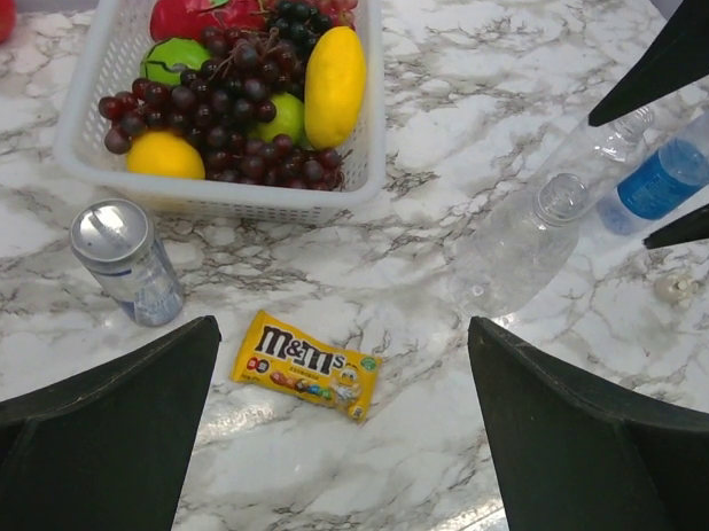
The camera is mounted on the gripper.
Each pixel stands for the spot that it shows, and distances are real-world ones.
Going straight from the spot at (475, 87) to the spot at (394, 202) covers 23.4 cm.
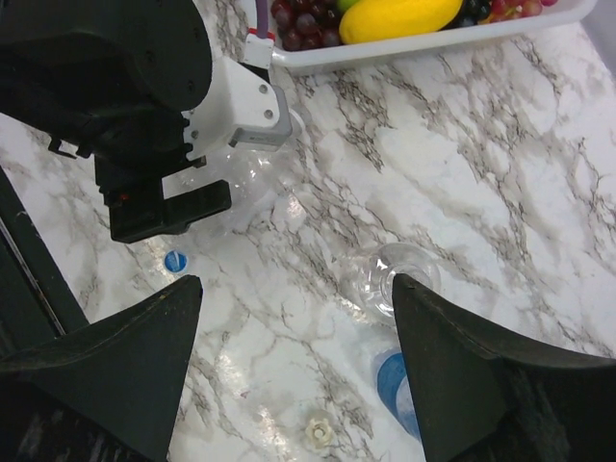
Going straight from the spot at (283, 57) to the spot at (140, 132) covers 16.3 cm.
